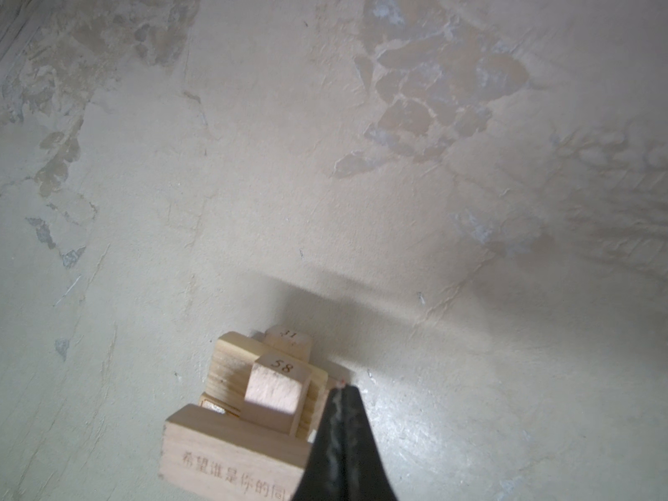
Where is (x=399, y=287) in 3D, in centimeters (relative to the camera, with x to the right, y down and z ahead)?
(3.9, 2.0, 16.6)

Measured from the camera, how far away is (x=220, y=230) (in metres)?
0.20

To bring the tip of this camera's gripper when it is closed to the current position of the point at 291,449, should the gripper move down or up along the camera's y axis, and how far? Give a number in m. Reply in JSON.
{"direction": "down", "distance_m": 0.026}

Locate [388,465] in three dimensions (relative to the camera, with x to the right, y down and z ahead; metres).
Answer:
(0.033, 0.120, 0.168)

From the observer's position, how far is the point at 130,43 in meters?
0.22

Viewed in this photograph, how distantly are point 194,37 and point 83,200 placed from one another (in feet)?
0.50

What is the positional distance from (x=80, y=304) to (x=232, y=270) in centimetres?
14.4

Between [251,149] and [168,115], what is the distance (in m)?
0.08

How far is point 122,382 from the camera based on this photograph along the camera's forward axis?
22.5 centimetres

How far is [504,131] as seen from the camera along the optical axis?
15.0 centimetres

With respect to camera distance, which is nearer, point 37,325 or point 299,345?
point 299,345

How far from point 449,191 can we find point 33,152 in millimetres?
344

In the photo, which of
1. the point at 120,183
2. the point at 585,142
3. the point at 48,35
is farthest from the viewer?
the point at 48,35

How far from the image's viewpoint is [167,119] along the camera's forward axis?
0.701 ft

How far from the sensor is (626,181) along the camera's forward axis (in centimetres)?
13.5

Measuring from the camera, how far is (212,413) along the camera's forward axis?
0.412 ft

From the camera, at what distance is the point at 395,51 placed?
6.56 inches

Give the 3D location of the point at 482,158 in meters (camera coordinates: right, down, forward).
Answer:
(0.083, -0.048, 0.153)

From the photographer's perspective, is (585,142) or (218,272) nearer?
(585,142)

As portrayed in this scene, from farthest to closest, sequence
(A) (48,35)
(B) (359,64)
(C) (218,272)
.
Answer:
(A) (48,35), (C) (218,272), (B) (359,64)

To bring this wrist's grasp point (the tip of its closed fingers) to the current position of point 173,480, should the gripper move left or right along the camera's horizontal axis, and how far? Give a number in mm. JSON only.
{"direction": "left", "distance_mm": 70}

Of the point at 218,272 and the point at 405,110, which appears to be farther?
the point at 218,272

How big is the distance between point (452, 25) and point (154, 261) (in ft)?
0.81

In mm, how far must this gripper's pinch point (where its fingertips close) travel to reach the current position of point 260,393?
47

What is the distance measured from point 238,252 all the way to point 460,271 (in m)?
0.14

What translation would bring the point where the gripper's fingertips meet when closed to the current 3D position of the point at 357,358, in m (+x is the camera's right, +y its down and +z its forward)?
(0.012, 0.012, 0.078)

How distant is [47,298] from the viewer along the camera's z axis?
0.815 ft
